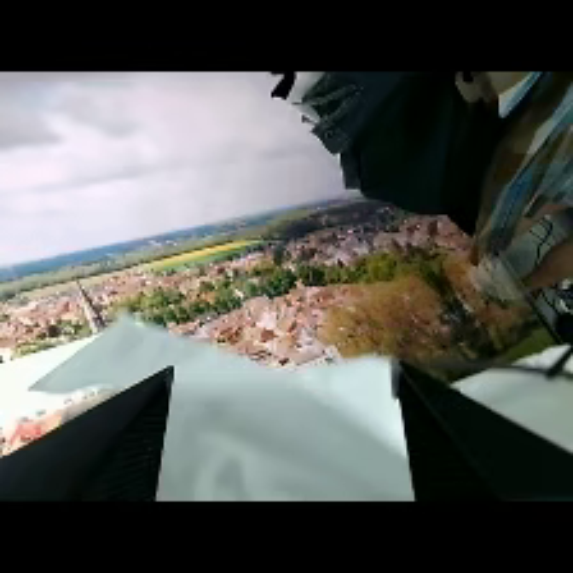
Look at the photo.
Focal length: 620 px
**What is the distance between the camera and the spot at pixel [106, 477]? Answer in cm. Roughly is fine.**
Approximately 11 cm.

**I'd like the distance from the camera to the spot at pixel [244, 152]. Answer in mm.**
Approximately 961 mm.

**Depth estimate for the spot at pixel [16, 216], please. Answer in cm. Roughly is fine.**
Approximately 70 cm.

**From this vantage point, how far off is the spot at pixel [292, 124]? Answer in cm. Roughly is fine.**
Approximately 106 cm.

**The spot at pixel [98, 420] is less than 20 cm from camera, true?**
Yes.

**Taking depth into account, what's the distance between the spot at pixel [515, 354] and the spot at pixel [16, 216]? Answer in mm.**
Approximately 816 mm.

